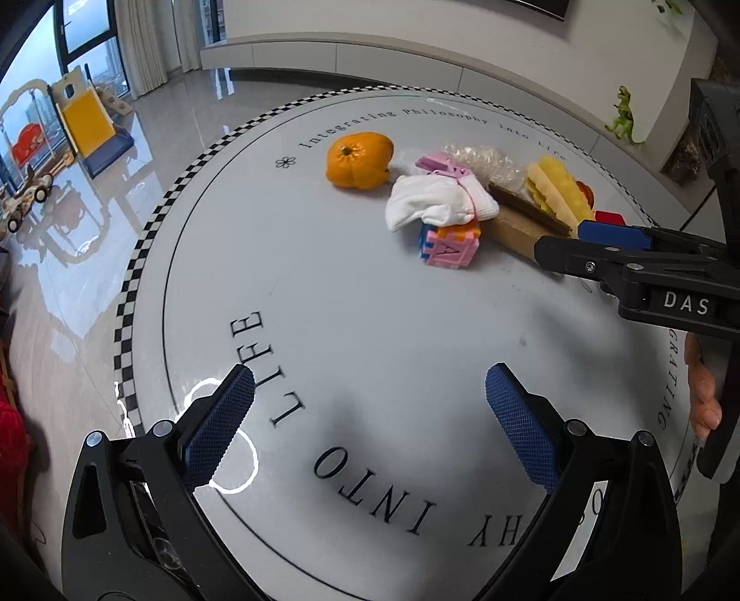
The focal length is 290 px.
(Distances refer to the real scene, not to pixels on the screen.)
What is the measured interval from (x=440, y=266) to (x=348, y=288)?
0.074m

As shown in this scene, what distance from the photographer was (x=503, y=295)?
0.698 ft

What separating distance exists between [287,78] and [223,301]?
6.763 feet

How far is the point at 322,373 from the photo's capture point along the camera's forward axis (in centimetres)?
17.1

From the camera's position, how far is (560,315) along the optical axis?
0.208 m

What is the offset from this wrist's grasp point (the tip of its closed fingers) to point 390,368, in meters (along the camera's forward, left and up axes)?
(0.046, -0.011, -0.011)

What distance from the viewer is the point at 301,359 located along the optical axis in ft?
0.572

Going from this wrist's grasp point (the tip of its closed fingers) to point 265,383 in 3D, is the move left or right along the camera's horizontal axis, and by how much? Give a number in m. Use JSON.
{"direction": "left", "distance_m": 0.067}

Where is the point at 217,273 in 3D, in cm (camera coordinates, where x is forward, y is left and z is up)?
(20.1, 12.2, 1.7)

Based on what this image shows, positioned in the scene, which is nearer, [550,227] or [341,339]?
[341,339]

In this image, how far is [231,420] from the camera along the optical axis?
0.084m

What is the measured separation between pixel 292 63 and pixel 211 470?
178.6 centimetres

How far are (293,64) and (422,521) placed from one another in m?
1.829

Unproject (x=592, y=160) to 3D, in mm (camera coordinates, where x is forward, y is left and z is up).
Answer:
(399, -441, 270)

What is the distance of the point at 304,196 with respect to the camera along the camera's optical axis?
0.822 feet

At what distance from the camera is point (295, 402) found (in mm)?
160

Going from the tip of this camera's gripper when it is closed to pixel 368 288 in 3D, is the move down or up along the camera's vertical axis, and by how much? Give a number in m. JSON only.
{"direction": "up", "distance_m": 0.040}

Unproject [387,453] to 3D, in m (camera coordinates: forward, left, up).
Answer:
(0.149, -0.009, -0.092)

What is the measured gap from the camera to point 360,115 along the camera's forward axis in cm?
34.9

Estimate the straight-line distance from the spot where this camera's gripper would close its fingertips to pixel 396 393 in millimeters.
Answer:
48

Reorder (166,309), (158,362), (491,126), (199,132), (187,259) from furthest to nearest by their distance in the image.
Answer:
(199,132) > (491,126) > (187,259) > (166,309) > (158,362)

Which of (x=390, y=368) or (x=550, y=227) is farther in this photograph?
(x=550, y=227)

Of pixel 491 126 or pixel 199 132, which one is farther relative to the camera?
pixel 199 132

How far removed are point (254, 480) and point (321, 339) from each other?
10.2 cm

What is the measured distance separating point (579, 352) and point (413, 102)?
43.4 centimetres

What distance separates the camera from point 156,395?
0.484 ft

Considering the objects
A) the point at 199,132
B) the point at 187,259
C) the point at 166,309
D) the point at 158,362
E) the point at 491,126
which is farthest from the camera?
the point at 199,132
